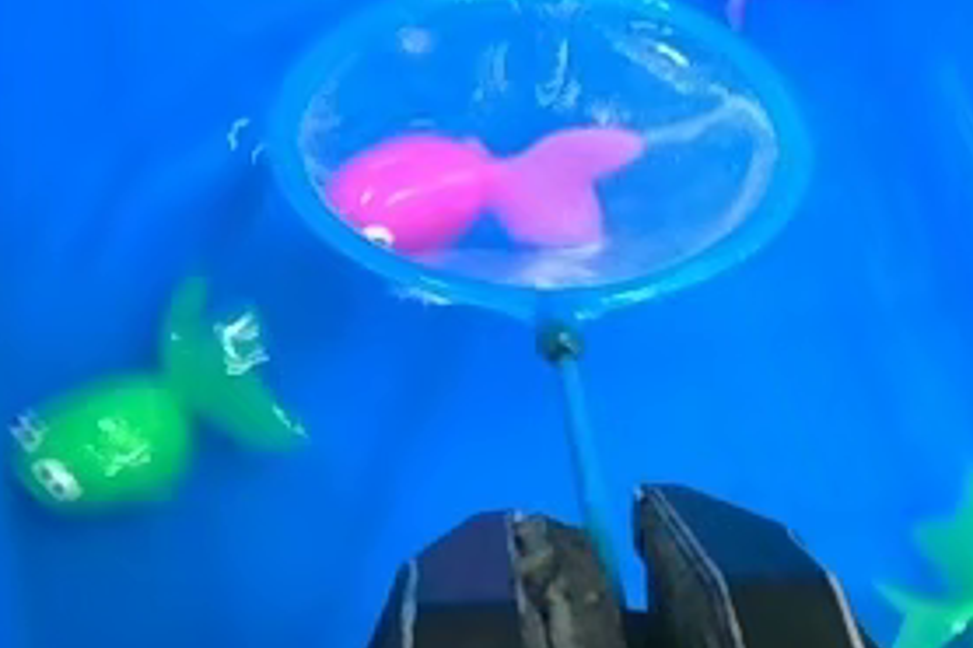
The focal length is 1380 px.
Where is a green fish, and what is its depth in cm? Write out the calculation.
Location: (113, 443)
Opposite edges: (14, 458), (262, 354)
Size in the image = √((262 - 14)² + (458 - 354)²) = 269 px
Real size ≈ 3.8 cm
Distance = focal length × real size / size in the image = 1380 × 3.8 / 269 = 19.5 cm
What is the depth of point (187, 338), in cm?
20.1
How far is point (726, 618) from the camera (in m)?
0.072
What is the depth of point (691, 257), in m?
0.180
